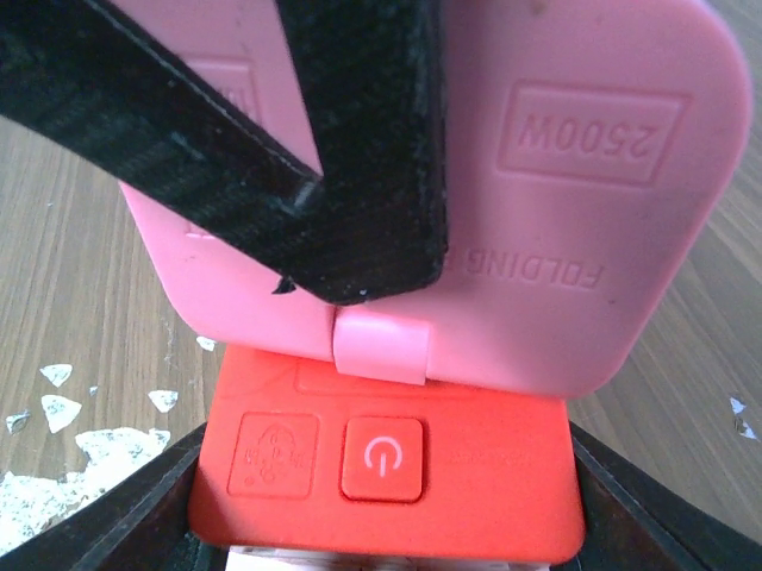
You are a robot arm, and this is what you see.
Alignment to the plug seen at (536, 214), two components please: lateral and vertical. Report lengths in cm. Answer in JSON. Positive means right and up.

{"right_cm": 1.6, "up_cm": 5.7}

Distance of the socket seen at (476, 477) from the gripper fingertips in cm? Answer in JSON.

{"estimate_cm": 3.0}

